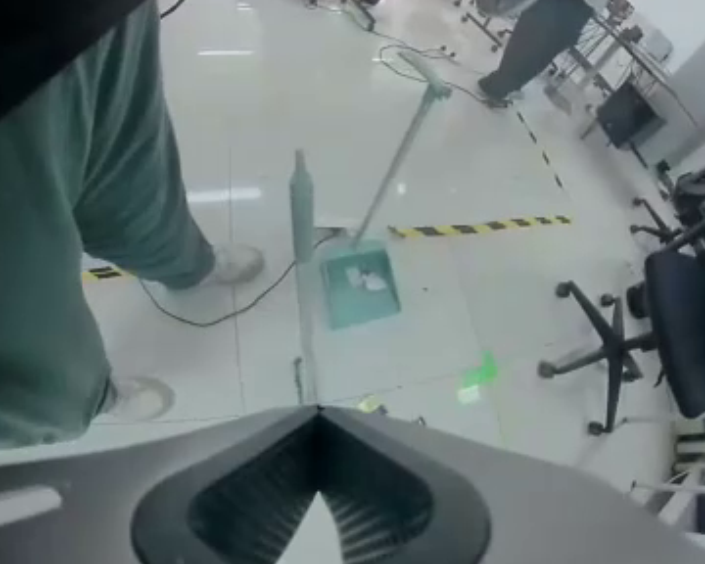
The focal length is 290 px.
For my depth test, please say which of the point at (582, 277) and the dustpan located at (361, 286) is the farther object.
My answer is the point at (582, 277).
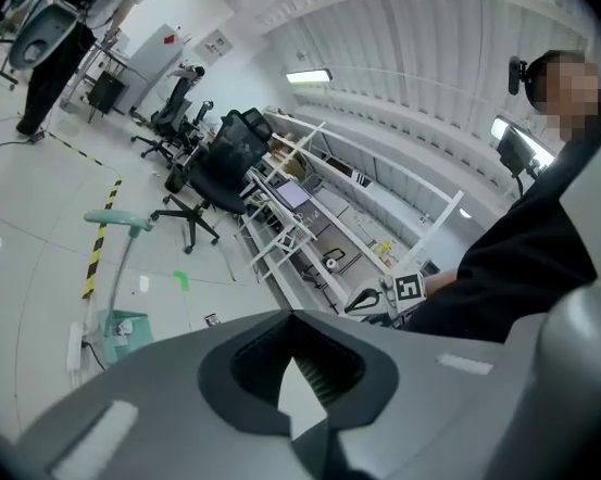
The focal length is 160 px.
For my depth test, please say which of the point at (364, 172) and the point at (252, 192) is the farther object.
My answer is the point at (364, 172).
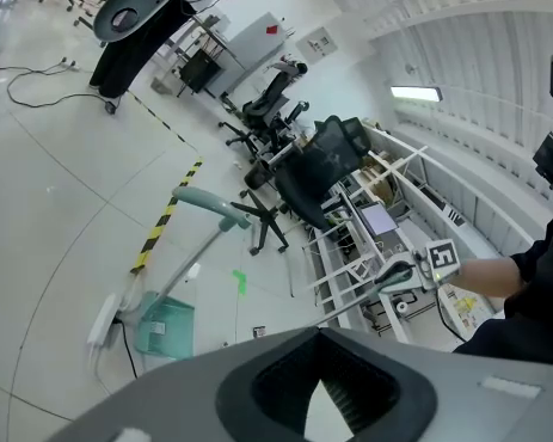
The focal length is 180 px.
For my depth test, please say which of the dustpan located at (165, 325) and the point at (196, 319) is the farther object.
My answer is the point at (196, 319).
